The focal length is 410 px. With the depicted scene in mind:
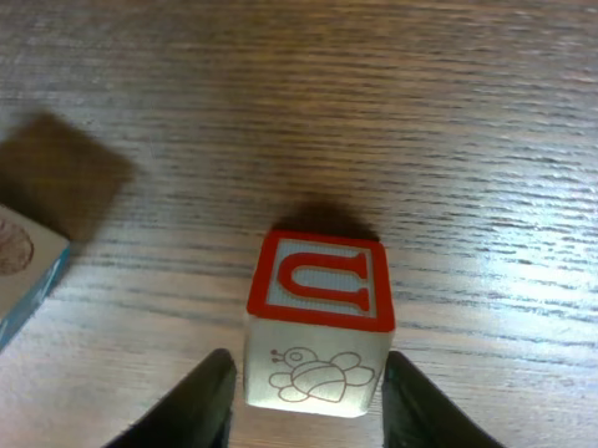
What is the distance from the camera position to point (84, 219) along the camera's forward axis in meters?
0.105

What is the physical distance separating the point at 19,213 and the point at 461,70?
0.112 meters

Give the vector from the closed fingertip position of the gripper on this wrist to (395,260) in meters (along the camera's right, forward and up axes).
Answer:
(0.024, 0.011, 0.025)

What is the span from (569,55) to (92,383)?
170 mm

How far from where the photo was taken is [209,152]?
3.63 inches

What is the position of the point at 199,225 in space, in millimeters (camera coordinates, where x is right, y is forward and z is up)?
(-25, 104, 0)

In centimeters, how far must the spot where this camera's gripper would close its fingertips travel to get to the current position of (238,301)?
3.2

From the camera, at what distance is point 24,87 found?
0.087 meters

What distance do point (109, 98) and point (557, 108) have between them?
94 mm

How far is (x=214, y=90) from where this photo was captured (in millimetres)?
84

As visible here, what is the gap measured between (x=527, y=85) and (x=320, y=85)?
0.041 meters

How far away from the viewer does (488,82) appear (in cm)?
7.9

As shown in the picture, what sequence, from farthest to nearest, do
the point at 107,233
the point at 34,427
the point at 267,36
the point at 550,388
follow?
the point at 34,427 → the point at 550,388 → the point at 107,233 → the point at 267,36

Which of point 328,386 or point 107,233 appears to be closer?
point 328,386

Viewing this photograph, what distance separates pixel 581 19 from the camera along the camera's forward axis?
0.072 m

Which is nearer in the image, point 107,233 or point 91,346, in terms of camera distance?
point 107,233

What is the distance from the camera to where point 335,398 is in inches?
3.44

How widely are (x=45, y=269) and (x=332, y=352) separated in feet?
0.233

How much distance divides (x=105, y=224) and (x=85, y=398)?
0.086 m

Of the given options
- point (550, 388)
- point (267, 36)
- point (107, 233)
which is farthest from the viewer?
point (550, 388)

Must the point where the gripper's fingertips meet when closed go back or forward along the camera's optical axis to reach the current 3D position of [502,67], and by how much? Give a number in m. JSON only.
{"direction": "back", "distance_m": 0.017}

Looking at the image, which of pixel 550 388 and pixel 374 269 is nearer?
pixel 374 269

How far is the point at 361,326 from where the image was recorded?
7.9 cm

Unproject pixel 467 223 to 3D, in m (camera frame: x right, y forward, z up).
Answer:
(0.041, 0.098, 0.000)

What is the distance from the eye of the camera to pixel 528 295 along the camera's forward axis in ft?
0.357

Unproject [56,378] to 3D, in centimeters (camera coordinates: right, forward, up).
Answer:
(-8.7, 14.6, -5.6)

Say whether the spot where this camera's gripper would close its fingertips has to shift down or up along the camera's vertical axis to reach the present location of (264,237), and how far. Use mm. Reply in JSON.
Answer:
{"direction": "up", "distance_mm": 31}
